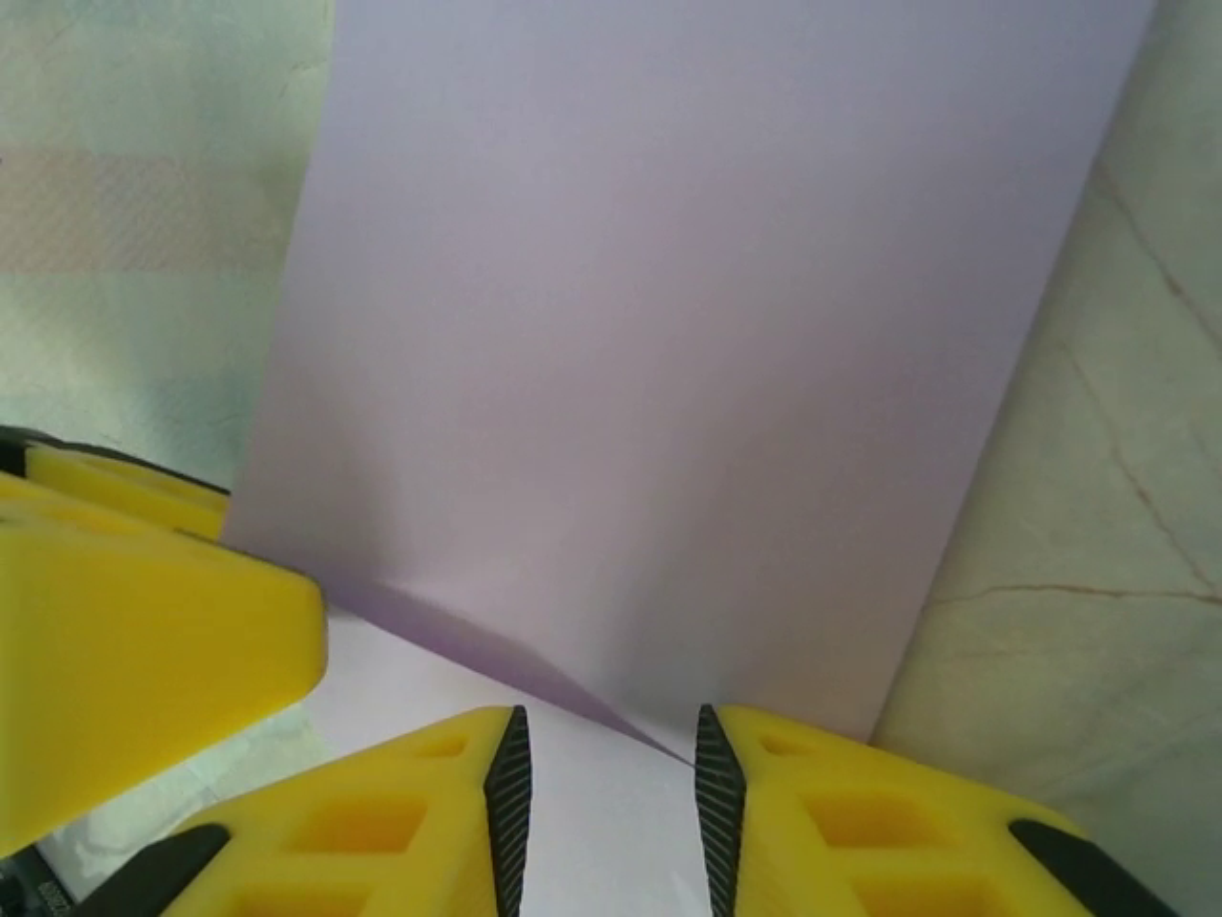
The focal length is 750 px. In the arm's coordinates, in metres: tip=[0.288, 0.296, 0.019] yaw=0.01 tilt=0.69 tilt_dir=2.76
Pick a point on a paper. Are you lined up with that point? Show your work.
Paper: at (669, 344)
Where the gripper would land if lowered vertically: (642, 722)
Error right in the picture ≈ 0.003 m
Error up in the picture ≈ 0.049 m
Picture right, in the arm's axes = (cos(yaw), sin(yaw)) = (cos(0.01), sin(0.01)) = (1.000, 0.010)
Picture up, in the arm's axes = (-sin(yaw), cos(yaw)) = (-0.010, 1.000)
Move = error right × picture right + error up × picture up = 0.003 × (1.000, 0.010) + 0.049 × (-0.010, 1.000) = (0.003, 0.049) m
New position = tip + move = (0.288, 0.296) + (0.003, 0.049) = (0.291, 0.345) m
Length of the move = √(0.003² + 0.049²) = 0.049 m
Lined up (within 0.02 m)? 0.049 ≥ 0.02, so no
